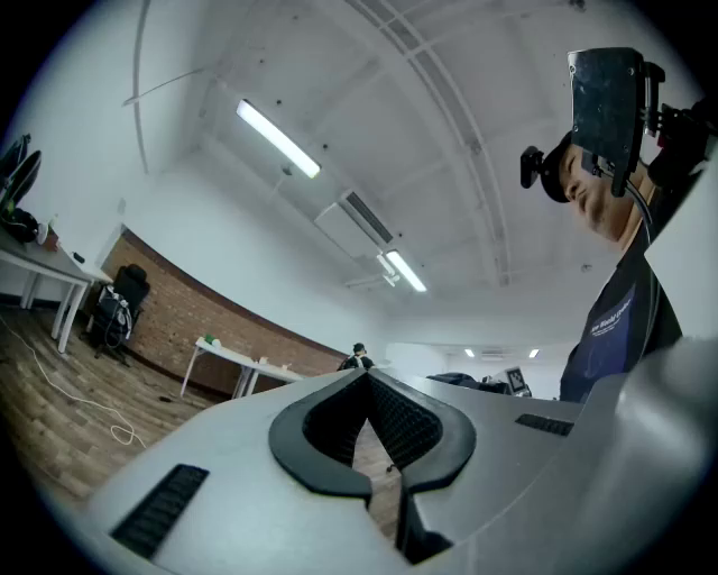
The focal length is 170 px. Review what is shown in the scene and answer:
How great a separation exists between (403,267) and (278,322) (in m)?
2.350

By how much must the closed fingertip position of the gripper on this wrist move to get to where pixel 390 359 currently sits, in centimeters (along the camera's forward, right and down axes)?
(415.6, 67.5, 188.6)

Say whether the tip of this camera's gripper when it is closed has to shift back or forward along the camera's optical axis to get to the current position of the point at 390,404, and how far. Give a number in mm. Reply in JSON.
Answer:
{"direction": "back", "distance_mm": 28}

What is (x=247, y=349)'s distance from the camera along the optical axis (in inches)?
94.02

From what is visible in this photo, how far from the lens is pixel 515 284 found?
2967 mm

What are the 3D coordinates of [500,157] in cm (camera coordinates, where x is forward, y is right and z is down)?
(140.6, 161.5, -153.8)

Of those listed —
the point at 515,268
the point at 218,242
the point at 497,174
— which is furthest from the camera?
the point at 515,268

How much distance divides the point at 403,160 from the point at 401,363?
4.256 meters

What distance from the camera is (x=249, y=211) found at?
250.5 centimetres

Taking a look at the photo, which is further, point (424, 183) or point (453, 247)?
point (453, 247)

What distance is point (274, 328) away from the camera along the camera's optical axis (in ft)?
9.138

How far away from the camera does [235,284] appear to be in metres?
2.282

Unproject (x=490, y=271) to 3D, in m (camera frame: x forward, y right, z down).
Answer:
(2.915, 2.482, -0.307)

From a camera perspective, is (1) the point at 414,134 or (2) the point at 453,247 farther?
(2) the point at 453,247

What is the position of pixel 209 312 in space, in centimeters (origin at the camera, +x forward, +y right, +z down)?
(205.4, -238.4, 39.9)

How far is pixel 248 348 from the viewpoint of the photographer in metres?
2.407

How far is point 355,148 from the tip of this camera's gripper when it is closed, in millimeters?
2629

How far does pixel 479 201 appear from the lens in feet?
6.363

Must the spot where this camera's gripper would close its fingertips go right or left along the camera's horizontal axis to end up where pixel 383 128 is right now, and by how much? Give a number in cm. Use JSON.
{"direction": "right", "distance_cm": 21.0}

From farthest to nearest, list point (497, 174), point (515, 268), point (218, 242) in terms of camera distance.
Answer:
1. point (515, 268)
2. point (218, 242)
3. point (497, 174)

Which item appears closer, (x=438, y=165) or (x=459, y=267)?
(x=438, y=165)

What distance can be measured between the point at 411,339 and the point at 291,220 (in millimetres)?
3742

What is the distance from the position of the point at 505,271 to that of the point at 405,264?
2.103 meters

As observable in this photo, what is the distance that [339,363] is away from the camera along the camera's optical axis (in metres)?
3.677

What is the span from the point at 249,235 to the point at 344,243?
5.437 ft

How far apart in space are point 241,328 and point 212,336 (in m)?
0.478

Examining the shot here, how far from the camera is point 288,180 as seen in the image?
238.2cm
